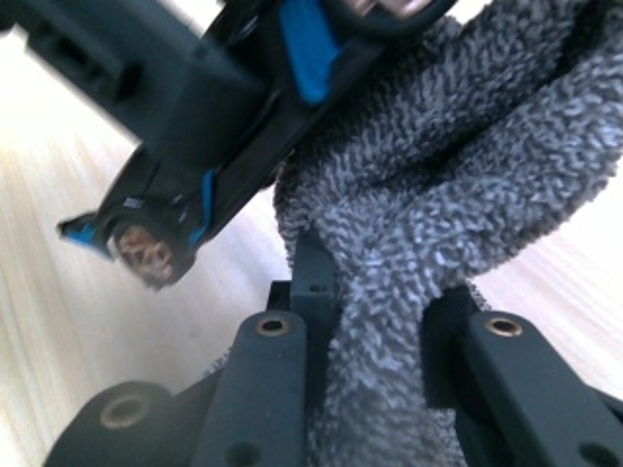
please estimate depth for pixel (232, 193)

3.8 inches.

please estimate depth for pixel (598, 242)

8.0 inches.

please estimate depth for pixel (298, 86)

3.2 inches.

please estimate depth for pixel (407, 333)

2.8 inches.

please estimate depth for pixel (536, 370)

2.3 inches.

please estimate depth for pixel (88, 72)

3.0 inches.

